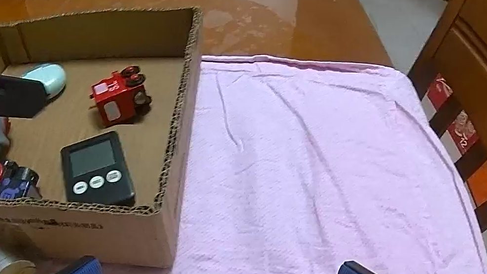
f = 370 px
Which of the image's two halves, right or left, should you print if you want the red toy vehicle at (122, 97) out of the print?
right

Which direction, left or right, would you tug the red toy vehicle to get it nearer the middle of the image?
right

